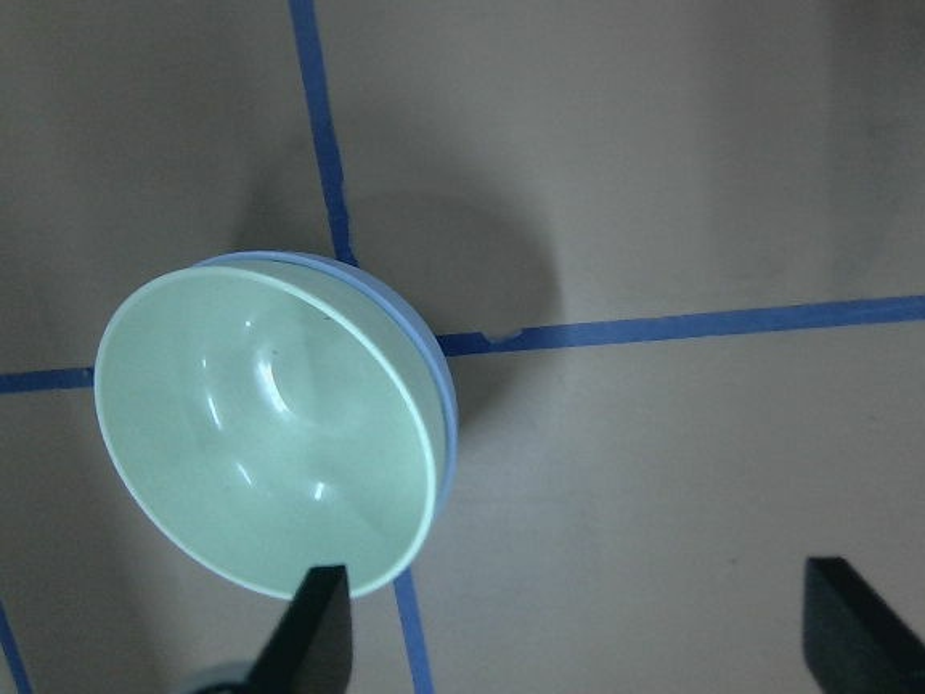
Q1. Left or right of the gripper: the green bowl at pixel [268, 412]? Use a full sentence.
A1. The green bowl at pixel [268, 412] is positioned to the gripper's left.

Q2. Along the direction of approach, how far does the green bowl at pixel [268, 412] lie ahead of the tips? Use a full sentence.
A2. Moving straight along its axis, the tool tip reaches the level of the green bowl at pixel [268, 412] after 15.3 cm.

